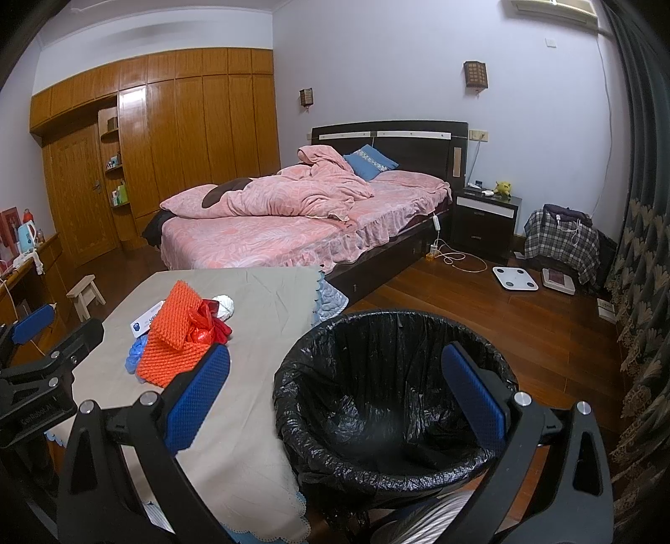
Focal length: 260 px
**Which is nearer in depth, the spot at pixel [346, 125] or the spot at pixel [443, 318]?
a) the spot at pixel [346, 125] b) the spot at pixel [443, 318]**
b) the spot at pixel [443, 318]

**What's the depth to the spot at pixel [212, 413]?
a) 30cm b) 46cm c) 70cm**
a) 30cm

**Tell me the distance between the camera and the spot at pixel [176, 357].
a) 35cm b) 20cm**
a) 35cm

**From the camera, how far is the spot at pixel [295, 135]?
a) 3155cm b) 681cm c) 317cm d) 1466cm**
c) 317cm

